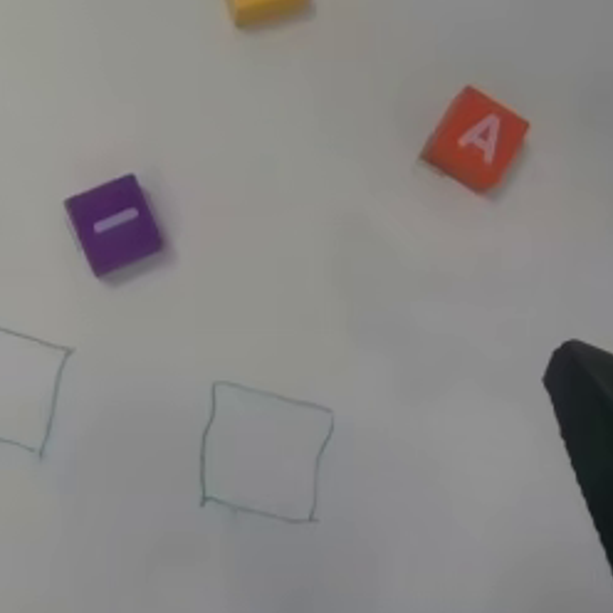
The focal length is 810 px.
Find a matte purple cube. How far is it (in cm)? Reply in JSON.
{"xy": [109, 211], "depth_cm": 30.6}
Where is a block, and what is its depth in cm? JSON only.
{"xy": [478, 137], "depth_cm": 31.3}
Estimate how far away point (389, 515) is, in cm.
32.5
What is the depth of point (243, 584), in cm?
32.2
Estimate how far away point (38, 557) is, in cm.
31.9
